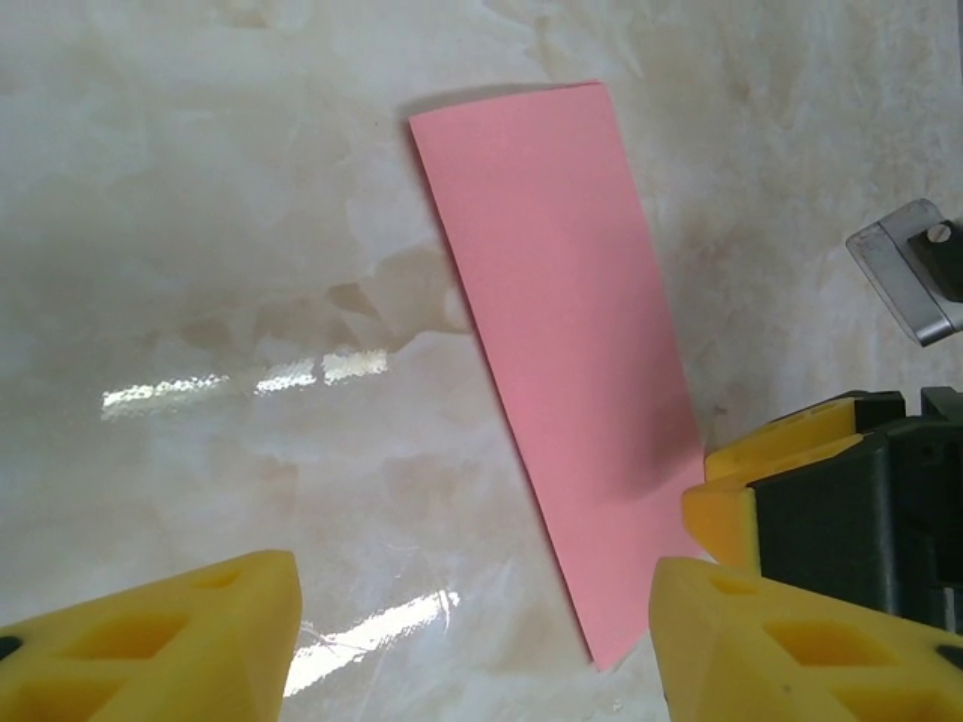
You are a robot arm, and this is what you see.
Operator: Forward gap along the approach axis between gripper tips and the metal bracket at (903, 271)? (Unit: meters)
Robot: 0.087 meters
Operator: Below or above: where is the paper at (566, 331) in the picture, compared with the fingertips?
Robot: above
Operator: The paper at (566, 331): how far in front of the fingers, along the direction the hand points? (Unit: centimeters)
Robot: 11.9 centimeters
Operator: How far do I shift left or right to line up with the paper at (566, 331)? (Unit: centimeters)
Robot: 3.1 centimeters to the right
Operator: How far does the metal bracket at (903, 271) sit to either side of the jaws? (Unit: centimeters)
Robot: 11.7 centimeters to the right
